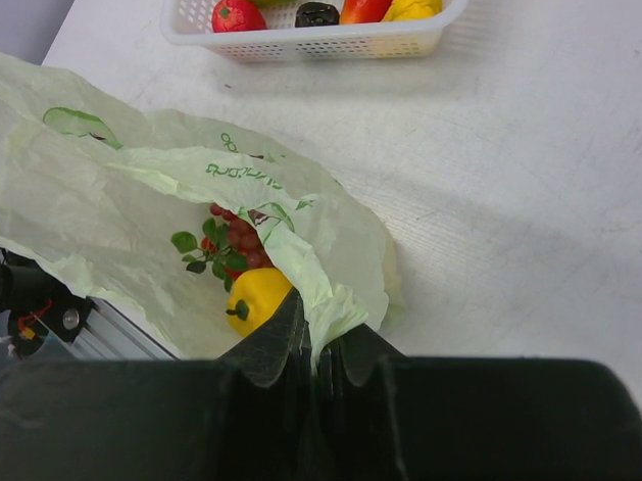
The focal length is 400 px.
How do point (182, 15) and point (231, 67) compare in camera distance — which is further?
point (231, 67)

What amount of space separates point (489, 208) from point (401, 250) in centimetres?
10.0

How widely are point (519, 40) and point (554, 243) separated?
0.23m

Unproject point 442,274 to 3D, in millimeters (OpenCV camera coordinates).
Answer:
(127, 35, 421)

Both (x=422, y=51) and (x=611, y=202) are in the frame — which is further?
(x=422, y=51)

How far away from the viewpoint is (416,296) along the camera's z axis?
42.6cm

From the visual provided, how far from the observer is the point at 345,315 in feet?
0.34

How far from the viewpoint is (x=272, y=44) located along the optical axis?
456 mm

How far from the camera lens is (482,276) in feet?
1.34

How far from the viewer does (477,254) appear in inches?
16.25

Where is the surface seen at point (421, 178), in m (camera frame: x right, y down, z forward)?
(0.111, -0.069, 0.444)

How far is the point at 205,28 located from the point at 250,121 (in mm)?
132

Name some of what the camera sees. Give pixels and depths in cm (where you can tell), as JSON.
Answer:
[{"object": "basket", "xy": [330, 40], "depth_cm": 42.7}, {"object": "yellow pepper", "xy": [256, 297]}]

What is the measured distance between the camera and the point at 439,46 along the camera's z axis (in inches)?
18.14

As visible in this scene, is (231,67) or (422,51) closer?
(422,51)

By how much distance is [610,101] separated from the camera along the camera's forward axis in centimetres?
39.5

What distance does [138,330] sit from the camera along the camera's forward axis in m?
0.54

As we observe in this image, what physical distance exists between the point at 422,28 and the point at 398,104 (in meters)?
0.11
